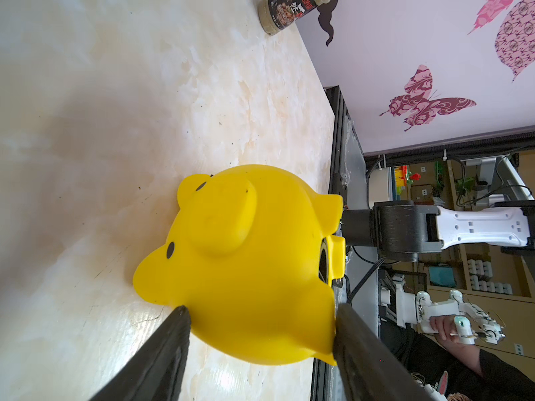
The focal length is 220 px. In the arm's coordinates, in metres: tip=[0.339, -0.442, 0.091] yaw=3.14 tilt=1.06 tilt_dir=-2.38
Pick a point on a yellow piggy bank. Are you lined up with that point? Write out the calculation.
Yellow piggy bank: pixel (246, 256)
Spot straight below the gripper: (257, 319)
Gap right in the image ≈ -0.004 m
Gap up in the image ≈ 0.024 m
Image right, in the arm's axes = (cos(yaw), sin(yaw)) = (cos(3.14), sin(3.14)) = (-1.000, 0.002)
Image up, in the arm's axes = (-sin(yaw), cos(yaw)) = (-0.002, -1.000)
Move = gap right · image right + gap up · image up = -0.004 · (-1.000, 0.002) + 0.024 · (-0.002, -1.000) = (0.004, -0.024) m
Target = tip + move = (0.339, -0.442) + (0.004, -0.024) = (0.343, -0.466) m
Length of the move = √(0.004² + (-0.024)²) = 0.024 m
Lined up (within 0.02 m)? 0.024 ≥ 0.02, so no
